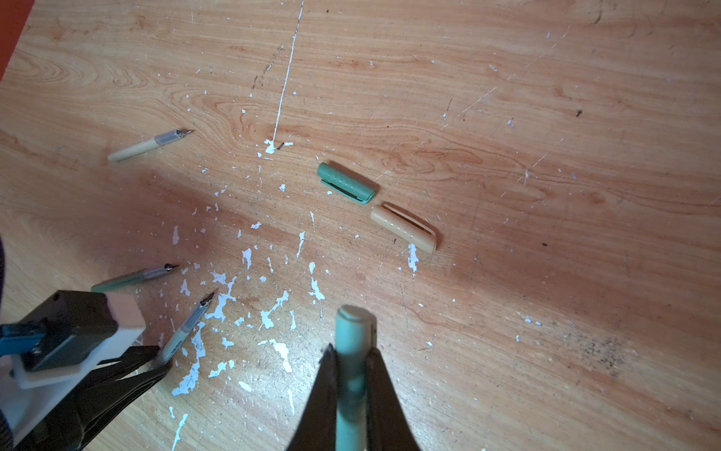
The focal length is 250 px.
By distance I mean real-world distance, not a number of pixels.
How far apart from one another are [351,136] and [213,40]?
227 millimetres

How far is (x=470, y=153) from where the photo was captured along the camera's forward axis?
212 mm

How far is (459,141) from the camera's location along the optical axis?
0.706 feet

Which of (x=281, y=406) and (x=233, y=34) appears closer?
(x=281, y=406)

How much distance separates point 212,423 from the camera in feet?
0.766

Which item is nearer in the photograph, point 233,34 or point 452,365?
point 452,365

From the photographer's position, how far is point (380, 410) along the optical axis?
66mm

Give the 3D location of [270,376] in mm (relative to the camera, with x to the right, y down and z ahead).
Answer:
(-74, 131, 226)

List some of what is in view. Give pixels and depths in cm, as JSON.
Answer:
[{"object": "tan cap", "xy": [403, 228], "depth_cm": 20.6}, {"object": "darker green cap", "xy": [345, 182], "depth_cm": 22.5}, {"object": "tan pen", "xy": [150, 145], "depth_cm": 29.9}, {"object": "pale green pen cap", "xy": [352, 323], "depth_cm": 8.5}]

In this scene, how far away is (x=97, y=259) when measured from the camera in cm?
30.6

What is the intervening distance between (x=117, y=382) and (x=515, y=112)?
0.403 metres

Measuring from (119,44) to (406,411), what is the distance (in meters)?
0.554

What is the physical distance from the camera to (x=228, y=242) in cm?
26.0

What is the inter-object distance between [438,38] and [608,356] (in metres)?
0.267

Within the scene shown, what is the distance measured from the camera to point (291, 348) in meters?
0.225

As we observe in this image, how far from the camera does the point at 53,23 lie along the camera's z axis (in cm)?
41.6

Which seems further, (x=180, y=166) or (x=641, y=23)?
(x=180, y=166)

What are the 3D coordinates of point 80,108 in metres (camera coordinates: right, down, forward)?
(-0.392, -0.149, 0.362)
